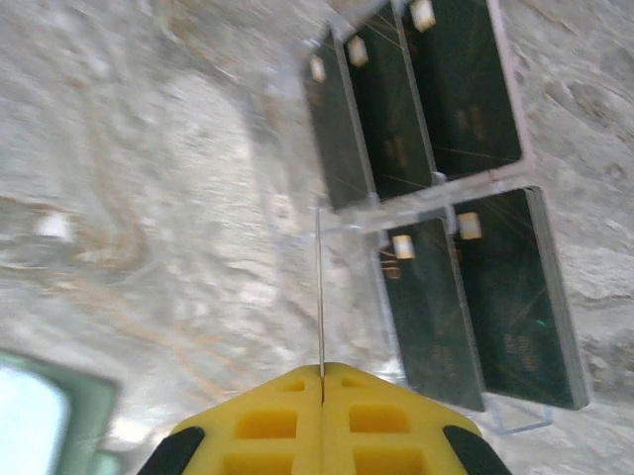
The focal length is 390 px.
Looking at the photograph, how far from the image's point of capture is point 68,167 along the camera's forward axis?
0.243m

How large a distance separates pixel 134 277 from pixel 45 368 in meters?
0.078

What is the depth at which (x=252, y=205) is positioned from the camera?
0.820 ft

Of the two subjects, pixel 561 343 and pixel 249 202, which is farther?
pixel 249 202

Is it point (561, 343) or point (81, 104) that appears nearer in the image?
point (561, 343)

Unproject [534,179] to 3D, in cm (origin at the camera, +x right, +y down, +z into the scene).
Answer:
(14.8, -4.0, 26.4)

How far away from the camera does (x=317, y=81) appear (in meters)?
0.206

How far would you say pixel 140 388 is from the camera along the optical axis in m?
0.242

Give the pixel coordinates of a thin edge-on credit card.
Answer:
[320, 287]

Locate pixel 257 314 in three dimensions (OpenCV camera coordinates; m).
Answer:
(-0.039, 0.049, 0.248)

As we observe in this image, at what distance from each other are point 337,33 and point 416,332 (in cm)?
15.1

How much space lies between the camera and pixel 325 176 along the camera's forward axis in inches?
8.39

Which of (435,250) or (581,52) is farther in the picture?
(581,52)

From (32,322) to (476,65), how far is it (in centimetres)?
28.3

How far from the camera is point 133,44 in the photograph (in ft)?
0.812

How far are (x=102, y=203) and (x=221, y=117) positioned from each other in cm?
9.3

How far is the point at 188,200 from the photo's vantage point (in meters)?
0.247

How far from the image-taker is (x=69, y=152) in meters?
0.243
